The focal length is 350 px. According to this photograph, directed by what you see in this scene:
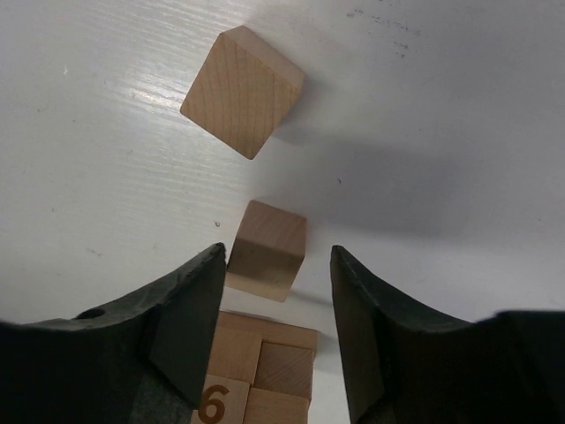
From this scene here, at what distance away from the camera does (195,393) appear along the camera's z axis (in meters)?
0.103

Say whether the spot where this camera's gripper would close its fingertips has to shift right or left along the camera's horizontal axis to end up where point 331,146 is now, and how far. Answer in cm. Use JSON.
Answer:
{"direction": "right", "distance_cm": 2.3}

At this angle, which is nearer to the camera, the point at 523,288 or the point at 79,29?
the point at 79,29

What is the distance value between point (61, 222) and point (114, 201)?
3.7 centimetres

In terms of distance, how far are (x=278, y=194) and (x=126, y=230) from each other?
85 mm

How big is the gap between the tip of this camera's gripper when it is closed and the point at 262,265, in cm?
0.8

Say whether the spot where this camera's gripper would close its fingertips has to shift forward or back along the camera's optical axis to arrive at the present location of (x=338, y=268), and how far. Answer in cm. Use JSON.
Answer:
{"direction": "back", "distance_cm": 3.0}

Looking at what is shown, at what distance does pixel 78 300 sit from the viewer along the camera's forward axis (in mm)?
215

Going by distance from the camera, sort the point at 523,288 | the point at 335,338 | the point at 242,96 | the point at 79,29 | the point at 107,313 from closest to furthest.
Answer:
the point at 107,313 → the point at 242,96 → the point at 79,29 → the point at 523,288 → the point at 335,338

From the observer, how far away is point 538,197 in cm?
15.0

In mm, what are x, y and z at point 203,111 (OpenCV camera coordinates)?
(-28, -32, 114)

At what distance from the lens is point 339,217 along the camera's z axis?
0.542ft

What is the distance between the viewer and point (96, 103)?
0.146 m

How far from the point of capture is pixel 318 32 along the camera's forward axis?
124mm

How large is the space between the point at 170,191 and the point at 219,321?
0.268 ft

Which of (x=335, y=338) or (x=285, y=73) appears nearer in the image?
(x=285, y=73)

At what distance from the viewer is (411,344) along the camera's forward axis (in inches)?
1.92

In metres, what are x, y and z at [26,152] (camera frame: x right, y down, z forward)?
(-0.124, -0.027, 0.162)

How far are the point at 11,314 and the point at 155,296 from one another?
0.693 feet

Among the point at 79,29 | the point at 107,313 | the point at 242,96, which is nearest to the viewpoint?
the point at 107,313

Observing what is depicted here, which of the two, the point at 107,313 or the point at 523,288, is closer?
the point at 107,313

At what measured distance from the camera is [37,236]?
7.47 inches

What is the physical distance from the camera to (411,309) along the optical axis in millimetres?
81

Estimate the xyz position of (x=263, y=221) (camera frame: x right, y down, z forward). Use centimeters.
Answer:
(-1.2, 0.5, 15.5)

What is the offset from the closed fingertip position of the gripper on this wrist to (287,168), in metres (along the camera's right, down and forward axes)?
(0.004, -0.037, 0.005)

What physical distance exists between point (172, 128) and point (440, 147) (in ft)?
0.373

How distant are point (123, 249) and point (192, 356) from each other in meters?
0.112
